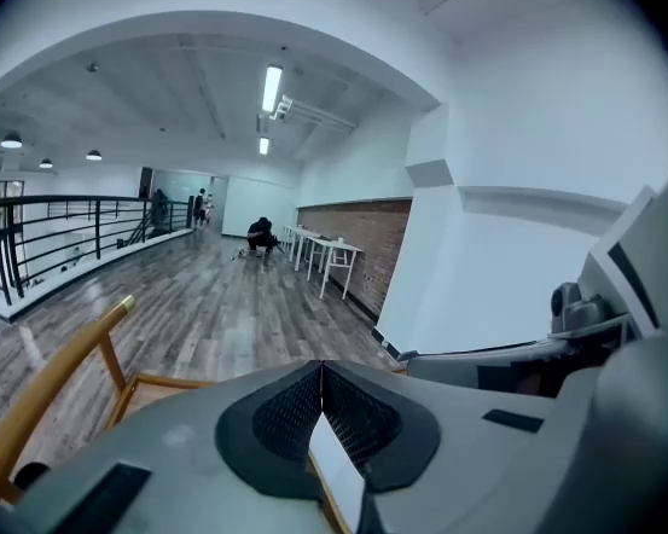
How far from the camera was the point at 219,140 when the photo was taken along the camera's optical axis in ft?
12.579

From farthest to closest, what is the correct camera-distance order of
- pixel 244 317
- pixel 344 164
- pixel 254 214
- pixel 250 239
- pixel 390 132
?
pixel 254 214
pixel 250 239
pixel 344 164
pixel 390 132
pixel 244 317

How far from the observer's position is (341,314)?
2.130 m

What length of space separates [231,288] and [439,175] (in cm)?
246.3

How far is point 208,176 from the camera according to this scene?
413.2cm

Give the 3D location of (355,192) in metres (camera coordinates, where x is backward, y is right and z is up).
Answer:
(-2.580, 0.326, 1.085)

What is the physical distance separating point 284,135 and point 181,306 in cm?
446.5

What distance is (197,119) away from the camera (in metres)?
3.328

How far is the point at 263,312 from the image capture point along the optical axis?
1.763m

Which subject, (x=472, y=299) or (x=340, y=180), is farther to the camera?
(x=340, y=180)

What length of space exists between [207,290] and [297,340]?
1.294 metres

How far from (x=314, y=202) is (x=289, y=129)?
1.849 metres

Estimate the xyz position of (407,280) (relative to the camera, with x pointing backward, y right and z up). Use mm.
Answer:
(-1515, 628, -116)

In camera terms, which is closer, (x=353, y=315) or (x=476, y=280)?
(x=476, y=280)

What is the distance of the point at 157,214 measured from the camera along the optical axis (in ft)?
11.546

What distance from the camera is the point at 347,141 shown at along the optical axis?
117.35 inches

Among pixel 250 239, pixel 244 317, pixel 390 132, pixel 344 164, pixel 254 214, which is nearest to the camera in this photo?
pixel 244 317

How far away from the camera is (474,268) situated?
1189 millimetres

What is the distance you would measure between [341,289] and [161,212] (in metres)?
5.051

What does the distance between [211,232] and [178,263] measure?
2680 millimetres

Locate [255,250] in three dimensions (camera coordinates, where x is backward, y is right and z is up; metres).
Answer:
(-4.278, -1.937, 0.416)

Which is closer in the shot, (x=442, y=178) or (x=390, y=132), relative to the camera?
(x=442, y=178)

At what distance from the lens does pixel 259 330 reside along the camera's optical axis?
1.449m
